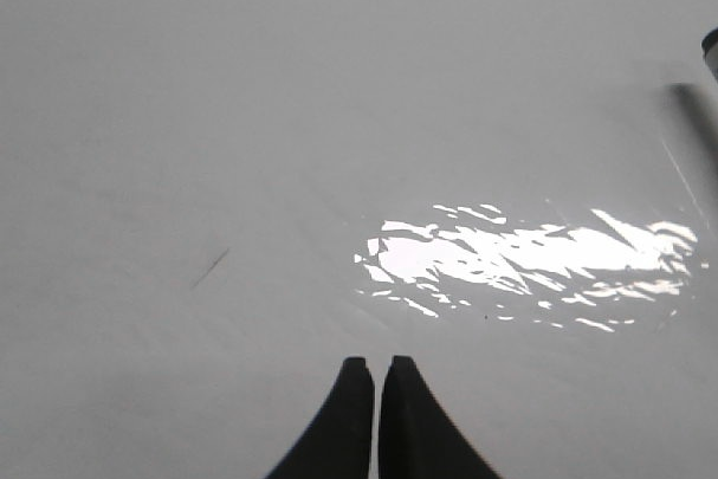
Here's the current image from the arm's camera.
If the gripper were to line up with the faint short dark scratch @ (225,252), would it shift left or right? Left.
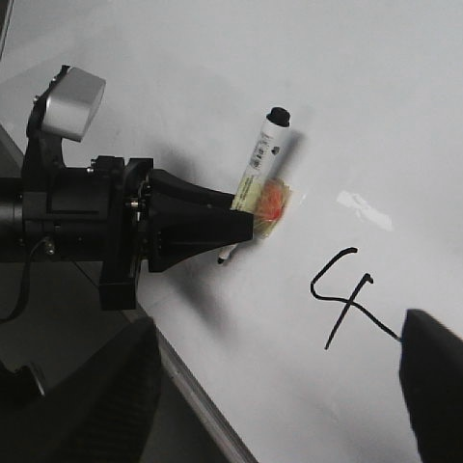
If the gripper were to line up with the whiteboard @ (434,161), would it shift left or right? Right.
